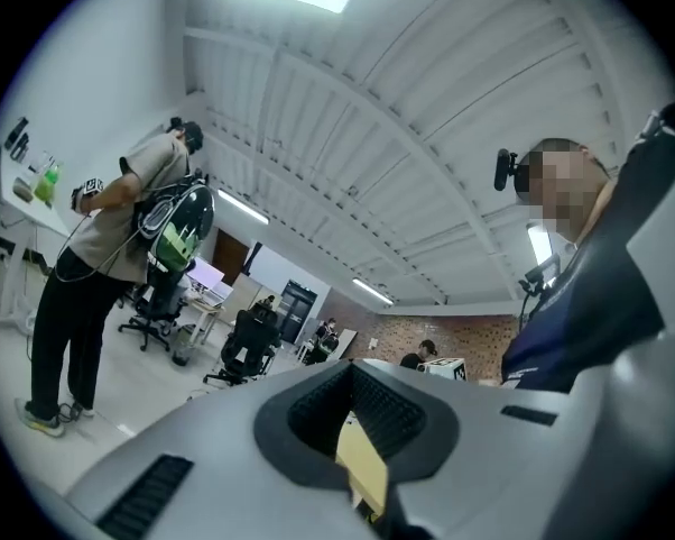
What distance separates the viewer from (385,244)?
283.9 cm

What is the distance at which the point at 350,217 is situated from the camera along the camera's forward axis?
8.668 ft

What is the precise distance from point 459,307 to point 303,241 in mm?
3742

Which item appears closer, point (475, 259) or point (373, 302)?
point (475, 259)

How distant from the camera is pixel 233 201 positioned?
113.17 inches

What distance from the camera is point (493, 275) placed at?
2105 millimetres

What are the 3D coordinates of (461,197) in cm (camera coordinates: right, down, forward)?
(119.1, -72.1, 133.9)

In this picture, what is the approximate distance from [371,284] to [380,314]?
118.2cm

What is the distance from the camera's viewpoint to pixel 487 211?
1.447 m

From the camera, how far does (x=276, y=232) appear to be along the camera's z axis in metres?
3.961

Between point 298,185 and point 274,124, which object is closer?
point 274,124

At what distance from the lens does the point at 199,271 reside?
2460 millimetres

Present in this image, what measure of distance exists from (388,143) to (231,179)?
3311 mm

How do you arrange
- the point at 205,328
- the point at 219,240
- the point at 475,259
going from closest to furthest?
the point at 475,259
the point at 205,328
the point at 219,240

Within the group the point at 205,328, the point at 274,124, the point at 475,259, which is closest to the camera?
the point at 274,124

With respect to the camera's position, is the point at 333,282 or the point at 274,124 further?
the point at 333,282

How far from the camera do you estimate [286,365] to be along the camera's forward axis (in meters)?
3.942

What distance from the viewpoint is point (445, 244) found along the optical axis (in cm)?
218.2

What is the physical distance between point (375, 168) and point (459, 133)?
95.2cm

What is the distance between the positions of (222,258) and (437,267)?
6300 mm

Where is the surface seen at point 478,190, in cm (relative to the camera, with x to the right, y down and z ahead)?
(143.1, -83.6, 132.9)

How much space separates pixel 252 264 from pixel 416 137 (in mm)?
6426

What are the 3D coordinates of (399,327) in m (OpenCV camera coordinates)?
(1.603, 1.489, 4.084)
